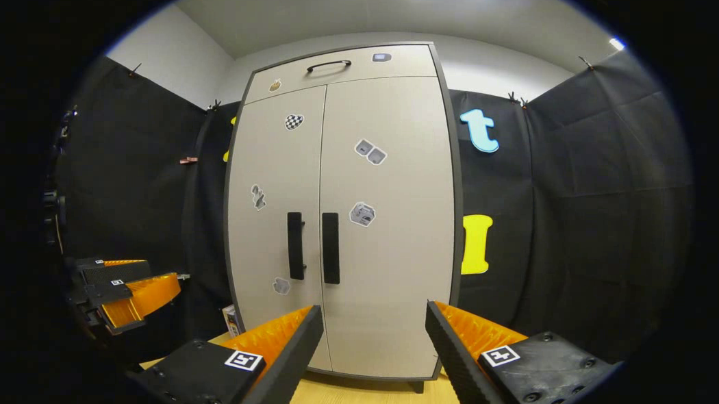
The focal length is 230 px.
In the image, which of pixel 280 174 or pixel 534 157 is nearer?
pixel 280 174

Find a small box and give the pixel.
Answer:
(231, 320)

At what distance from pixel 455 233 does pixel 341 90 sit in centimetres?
40.2

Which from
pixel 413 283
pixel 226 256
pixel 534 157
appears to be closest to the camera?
pixel 413 283

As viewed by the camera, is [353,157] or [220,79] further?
[220,79]

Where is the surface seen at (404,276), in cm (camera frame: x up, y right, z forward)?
(-14.9, 7.8, 35.7)

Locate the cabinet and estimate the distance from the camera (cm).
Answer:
(352, 244), 37.4 cm

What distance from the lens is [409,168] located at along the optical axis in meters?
0.37

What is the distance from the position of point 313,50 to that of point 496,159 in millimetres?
1390

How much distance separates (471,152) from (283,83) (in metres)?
0.88

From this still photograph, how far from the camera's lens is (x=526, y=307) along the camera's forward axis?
773 millimetres

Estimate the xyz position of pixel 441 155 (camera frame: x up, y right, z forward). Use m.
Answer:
(0.096, 0.147, 0.368)

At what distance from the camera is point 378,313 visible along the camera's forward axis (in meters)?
0.36

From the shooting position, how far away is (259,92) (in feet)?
1.63

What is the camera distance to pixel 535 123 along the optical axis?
0.82 meters

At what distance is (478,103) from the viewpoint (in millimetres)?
971

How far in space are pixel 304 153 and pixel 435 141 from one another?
252 mm

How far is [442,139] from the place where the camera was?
0.37 m

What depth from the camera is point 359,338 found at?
0.36 m
